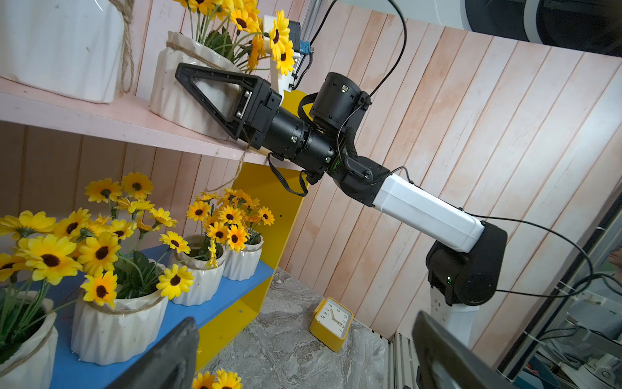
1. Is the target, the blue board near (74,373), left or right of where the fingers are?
left
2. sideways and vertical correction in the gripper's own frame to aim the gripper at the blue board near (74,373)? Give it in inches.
9.6 inches left, then 6.7 inches down
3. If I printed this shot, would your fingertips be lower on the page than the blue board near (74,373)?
no
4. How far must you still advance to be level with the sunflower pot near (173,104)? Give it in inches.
~6.6 inches
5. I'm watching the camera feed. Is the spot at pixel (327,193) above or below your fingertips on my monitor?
above
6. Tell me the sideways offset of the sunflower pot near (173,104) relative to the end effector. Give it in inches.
5.1 inches left
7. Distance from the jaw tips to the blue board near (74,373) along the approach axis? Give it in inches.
~2.5 inches
